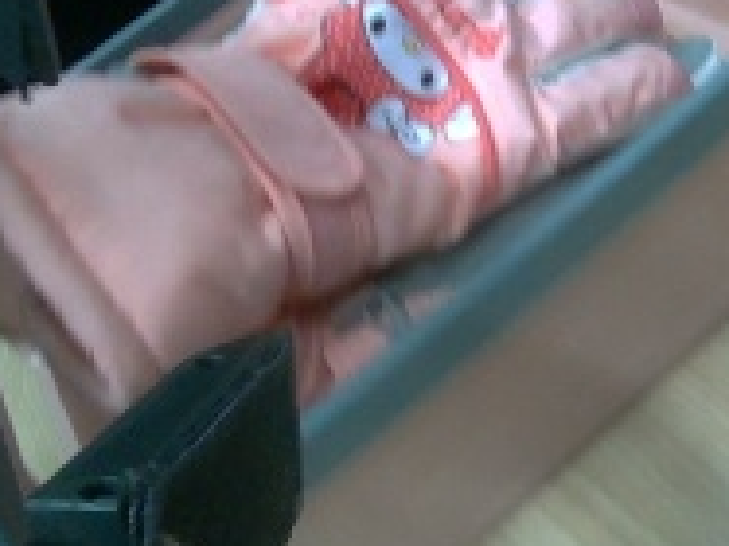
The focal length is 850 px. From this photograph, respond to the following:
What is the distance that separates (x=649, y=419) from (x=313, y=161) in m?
0.114

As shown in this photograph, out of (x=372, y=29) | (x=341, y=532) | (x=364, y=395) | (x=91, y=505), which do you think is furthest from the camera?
(x=372, y=29)

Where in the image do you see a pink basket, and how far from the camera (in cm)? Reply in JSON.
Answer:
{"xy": [684, 271], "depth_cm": 20.1}

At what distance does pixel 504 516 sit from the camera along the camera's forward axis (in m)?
0.225

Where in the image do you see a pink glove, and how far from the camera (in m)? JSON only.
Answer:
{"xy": [372, 95], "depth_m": 0.207}

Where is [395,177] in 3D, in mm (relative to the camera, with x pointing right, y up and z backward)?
(8, 21, -196)

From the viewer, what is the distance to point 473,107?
20.6 cm

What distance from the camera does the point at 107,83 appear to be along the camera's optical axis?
19.0 cm

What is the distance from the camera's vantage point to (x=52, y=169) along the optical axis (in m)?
0.179

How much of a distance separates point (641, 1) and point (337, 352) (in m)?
0.140

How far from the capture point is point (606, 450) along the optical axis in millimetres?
223

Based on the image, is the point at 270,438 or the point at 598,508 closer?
the point at 270,438

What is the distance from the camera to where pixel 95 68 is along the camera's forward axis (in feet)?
0.989

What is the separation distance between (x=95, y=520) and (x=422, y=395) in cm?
10.9

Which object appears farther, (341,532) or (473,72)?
(473,72)

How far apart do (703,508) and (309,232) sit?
0.119 m

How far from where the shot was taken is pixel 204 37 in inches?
12.19

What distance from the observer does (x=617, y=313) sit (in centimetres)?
19.6

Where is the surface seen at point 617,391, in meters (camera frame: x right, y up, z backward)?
(0.068, -0.032, -0.218)
